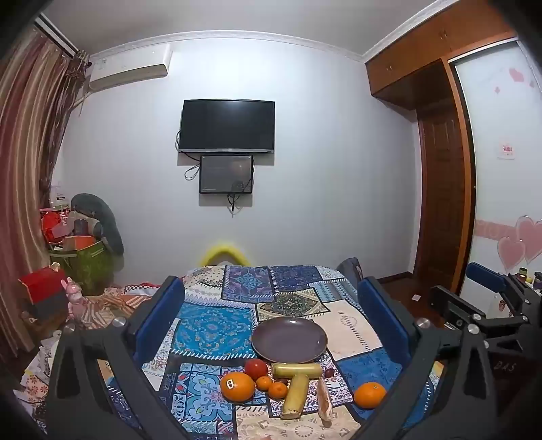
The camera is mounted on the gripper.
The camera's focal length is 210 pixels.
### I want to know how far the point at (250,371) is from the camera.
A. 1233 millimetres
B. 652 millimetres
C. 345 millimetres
C

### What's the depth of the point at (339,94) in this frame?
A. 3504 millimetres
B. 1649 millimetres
B

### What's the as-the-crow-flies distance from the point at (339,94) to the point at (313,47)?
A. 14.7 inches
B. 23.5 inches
B

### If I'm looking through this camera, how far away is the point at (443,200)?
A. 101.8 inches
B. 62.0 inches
B

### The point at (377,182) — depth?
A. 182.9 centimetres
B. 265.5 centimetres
A

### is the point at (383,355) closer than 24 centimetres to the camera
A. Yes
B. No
B

